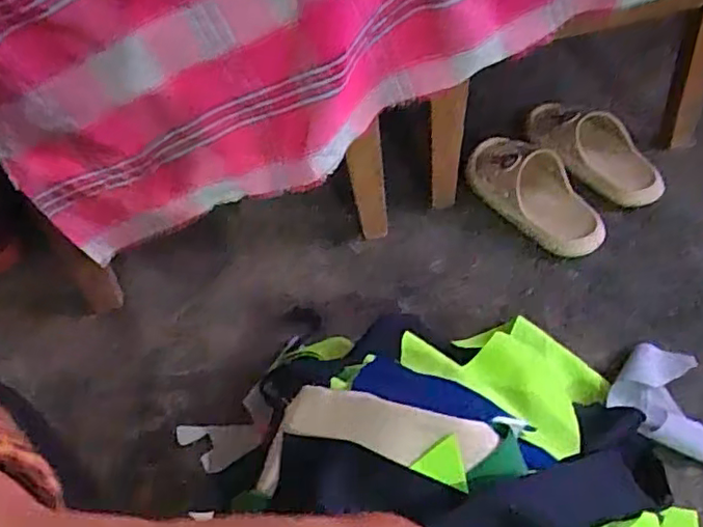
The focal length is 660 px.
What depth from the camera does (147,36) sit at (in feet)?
1.99

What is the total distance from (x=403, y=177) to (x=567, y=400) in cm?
32.7

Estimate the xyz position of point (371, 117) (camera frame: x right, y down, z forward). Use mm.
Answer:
(19, -138, 625)

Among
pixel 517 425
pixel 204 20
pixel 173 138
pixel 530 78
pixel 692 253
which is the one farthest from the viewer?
pixel 530 78

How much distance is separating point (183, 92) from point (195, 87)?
1.4cm

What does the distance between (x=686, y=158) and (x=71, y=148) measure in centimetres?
78.1

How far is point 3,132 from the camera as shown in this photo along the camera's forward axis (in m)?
0.62

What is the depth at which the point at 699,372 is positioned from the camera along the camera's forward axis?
2.246 ft

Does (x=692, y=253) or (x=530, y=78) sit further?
(x=530, y=78)

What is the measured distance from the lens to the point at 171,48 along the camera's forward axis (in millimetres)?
616

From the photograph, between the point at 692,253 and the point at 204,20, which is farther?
the point at 692,253

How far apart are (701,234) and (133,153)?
2.138 ft

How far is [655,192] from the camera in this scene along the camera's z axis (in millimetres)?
850

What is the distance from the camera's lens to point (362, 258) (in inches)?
33.16

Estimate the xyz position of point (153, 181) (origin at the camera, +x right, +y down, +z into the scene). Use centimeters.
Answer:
(-20.5, -8.5, 68.3)

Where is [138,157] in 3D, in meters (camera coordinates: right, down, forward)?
(-0.212, -0.106, 0.660)

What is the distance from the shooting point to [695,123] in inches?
34.79

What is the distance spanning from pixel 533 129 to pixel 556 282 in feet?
0.82

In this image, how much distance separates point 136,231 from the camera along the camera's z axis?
0.73 metres

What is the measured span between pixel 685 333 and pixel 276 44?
53.6cm

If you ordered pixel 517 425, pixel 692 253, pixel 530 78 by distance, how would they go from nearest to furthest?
pixel 517 425 < pixel 692 253 < pixel 530 78

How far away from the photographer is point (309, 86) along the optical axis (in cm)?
61.2
